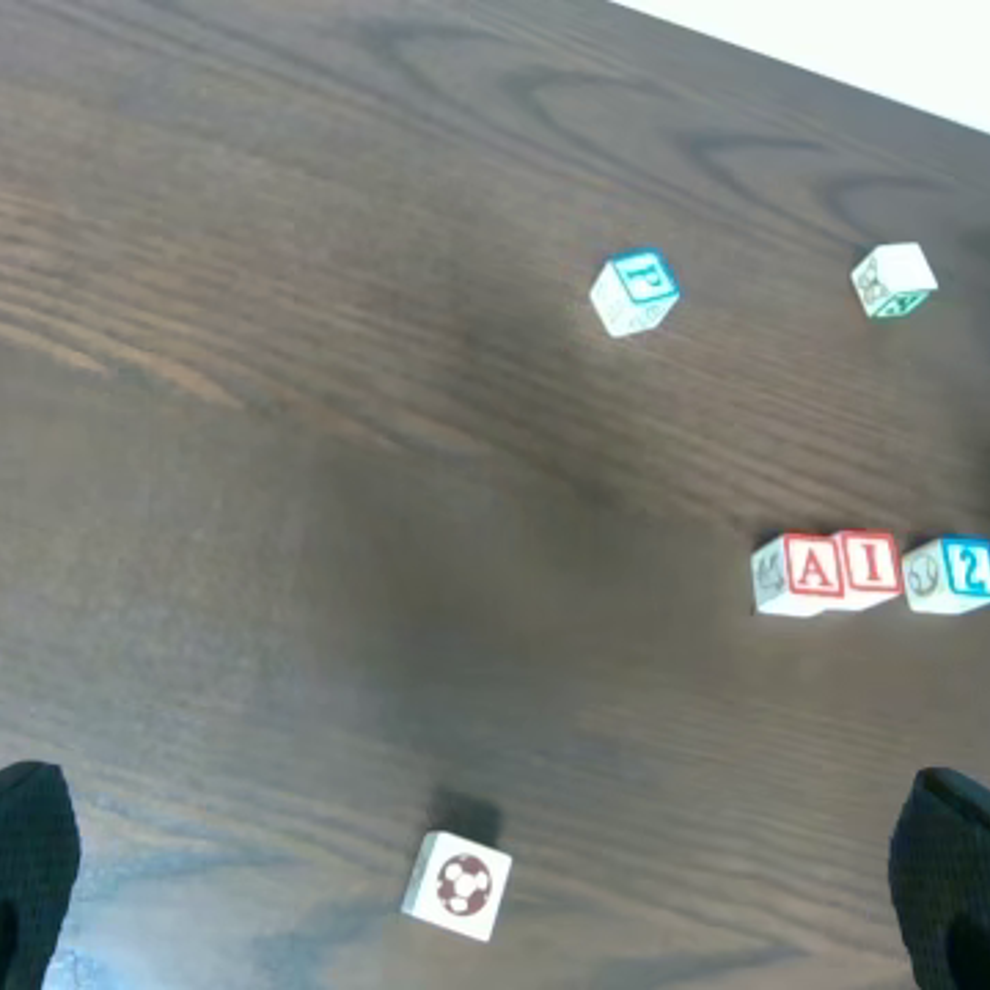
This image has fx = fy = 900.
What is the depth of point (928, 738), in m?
0.425
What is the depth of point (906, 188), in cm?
56.6
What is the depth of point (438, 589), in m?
0.397
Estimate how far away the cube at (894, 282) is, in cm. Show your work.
Physical size ~ 4.1 cm
Opposite edges: (877, 248), (909, 312)
Size in the image = sqrt((909 - 877)**2 + (312 - 248)**2) = 72 px
Depth = focal length * physical size / size in the image = 900 * 4.1 / 72 = 51.2 cm
